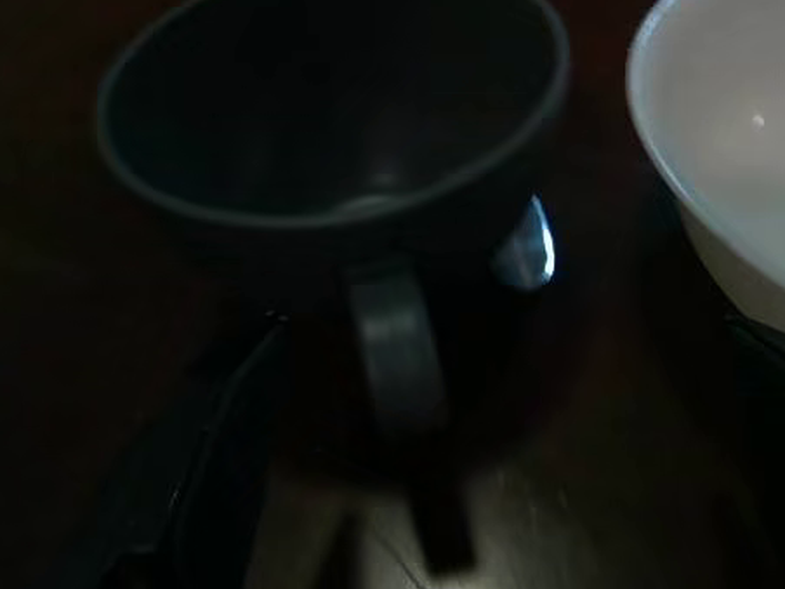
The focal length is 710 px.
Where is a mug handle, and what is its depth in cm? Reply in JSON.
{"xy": [382, 292], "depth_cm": 10.6}
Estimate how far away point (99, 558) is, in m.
0.063
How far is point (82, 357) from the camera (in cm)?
16.8
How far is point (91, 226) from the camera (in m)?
0.200
